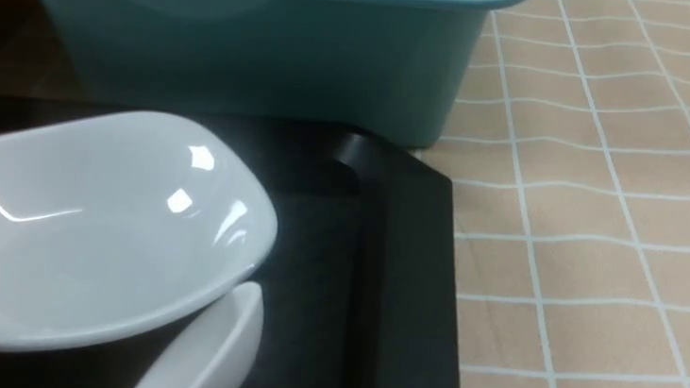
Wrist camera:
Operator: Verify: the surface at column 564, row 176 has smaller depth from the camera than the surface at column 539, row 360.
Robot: no
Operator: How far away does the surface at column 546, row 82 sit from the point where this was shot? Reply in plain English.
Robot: The surface at column 546, row 82 appears at a camera distance of 0.496 metres.
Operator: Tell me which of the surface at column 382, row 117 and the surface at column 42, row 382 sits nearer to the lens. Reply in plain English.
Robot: Looking at the surface at column 382, row 117 and the surface at column 42, row 382, what sits nearer the lens is the surface at column 42, row 382.
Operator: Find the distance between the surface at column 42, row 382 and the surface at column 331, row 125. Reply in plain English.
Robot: A straight line from the surface at column 42, row 382 to the surface at column 331, row 125 would be 0.179 metres long.
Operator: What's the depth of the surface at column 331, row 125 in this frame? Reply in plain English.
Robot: The z-distance from the camera to the surface at column 331, row 125 is 0.415 metres.
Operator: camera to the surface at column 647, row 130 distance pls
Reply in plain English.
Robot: The surface at column 647, row 130 sits 0.456 metres from the camera.
